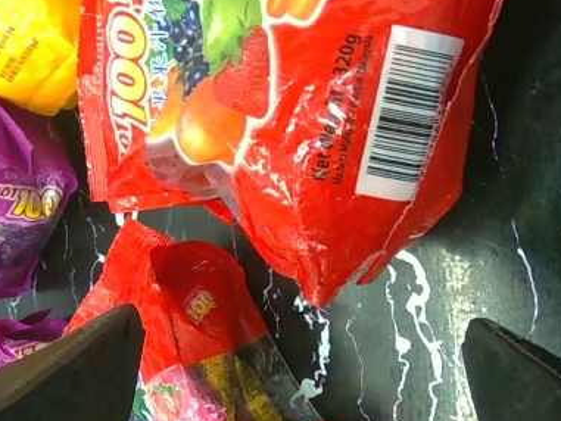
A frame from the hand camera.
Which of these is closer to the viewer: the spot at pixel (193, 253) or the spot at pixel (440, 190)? Going with the spot at pixel (440, 190).
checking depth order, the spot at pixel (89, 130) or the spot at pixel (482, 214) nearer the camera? Going with the spot at pixel (482, 214).
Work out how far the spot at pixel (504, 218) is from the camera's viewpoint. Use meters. 0.202 meters from the camera.
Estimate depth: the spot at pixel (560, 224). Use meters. Around 0.190 meters.
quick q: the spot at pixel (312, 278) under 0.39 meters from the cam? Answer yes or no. Yes
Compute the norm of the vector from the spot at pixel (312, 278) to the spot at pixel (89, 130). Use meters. I get 0.154 meters.
